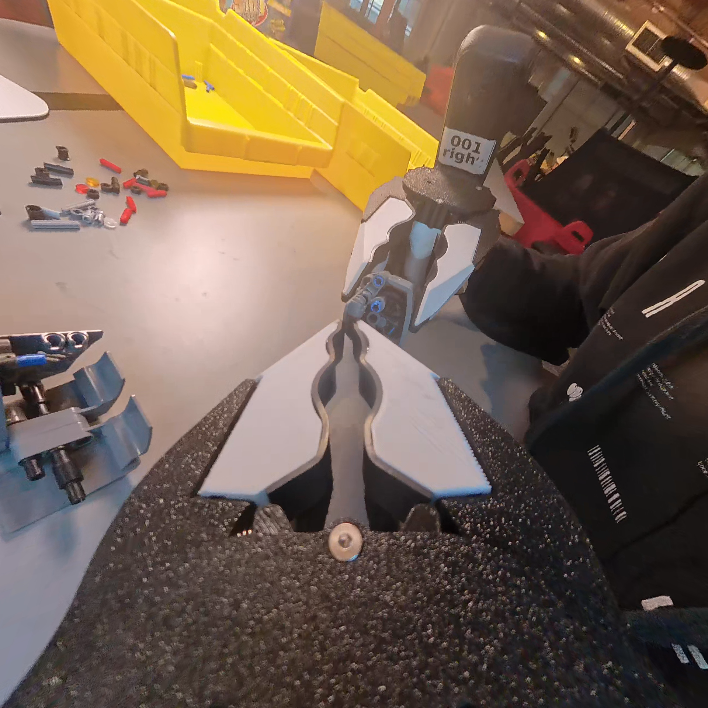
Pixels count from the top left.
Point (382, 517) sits 6.8 in from the camera.
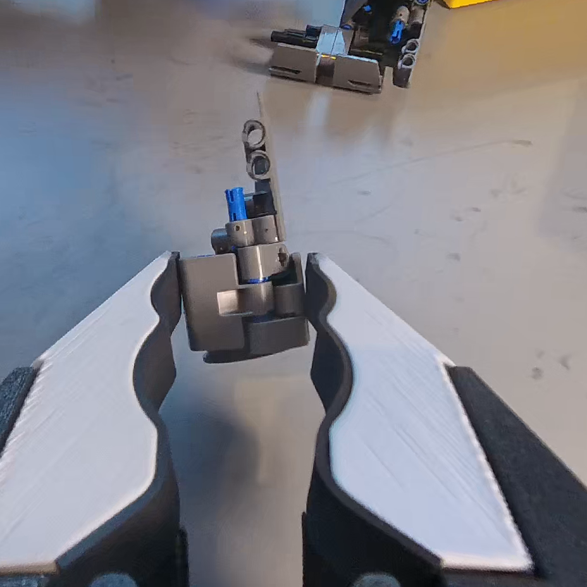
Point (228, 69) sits 10.3 in from the camera.
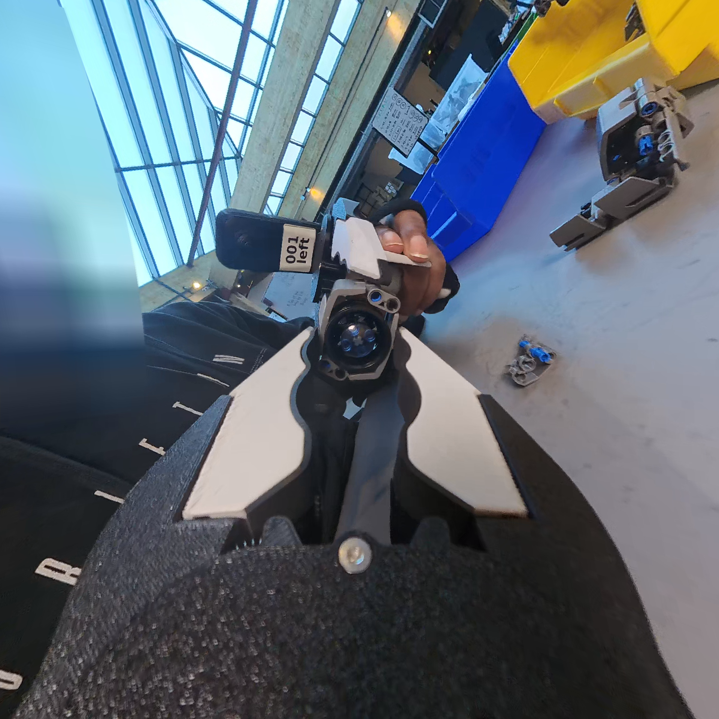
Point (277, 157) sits 183.9 in from the camera.
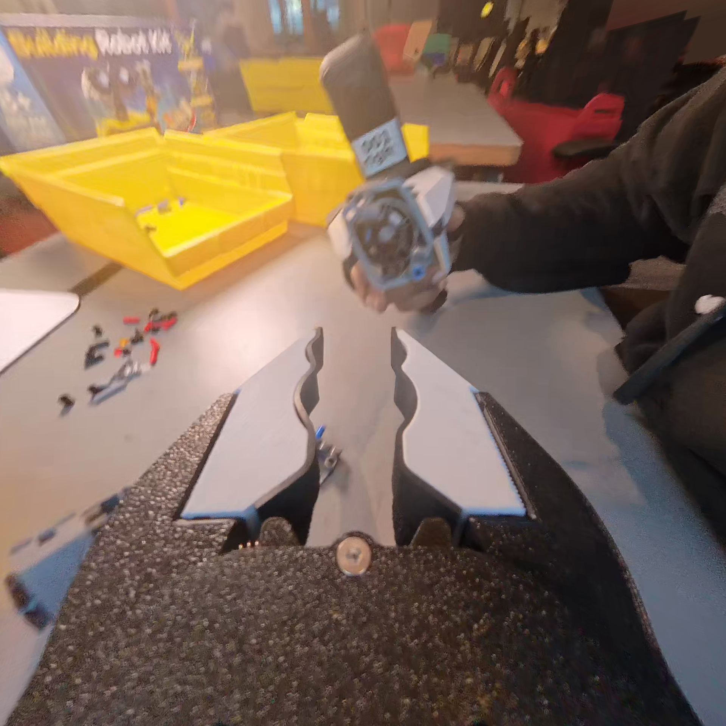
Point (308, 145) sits 23.5 in from the camera.
